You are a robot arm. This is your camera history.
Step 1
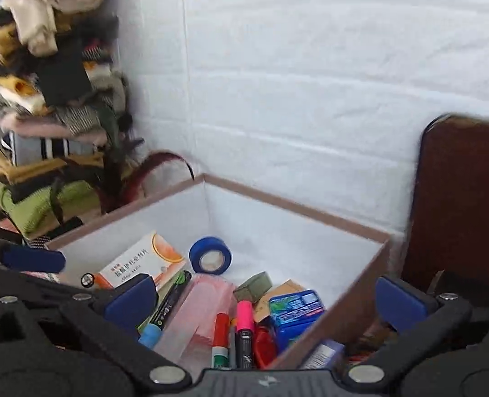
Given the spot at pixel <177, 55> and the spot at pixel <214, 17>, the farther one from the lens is the spot at pixel <177, 55>.
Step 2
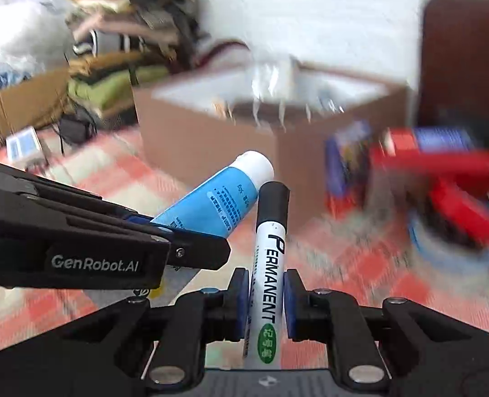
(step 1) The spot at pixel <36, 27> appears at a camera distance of 15 inches.
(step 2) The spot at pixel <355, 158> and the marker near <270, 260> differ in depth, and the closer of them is the marker near <270, 260>.
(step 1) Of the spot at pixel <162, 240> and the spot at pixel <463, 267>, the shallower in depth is the spot at pixel <463, 267>.
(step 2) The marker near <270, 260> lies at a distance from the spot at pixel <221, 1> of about 25 inches.
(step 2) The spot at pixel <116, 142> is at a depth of 25 inches.
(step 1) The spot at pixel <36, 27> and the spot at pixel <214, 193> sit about 15 inches from each other.
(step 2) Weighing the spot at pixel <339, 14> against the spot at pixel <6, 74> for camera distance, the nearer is the spot at pixel <339, 14>.
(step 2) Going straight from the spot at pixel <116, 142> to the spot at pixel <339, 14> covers 18 inches.
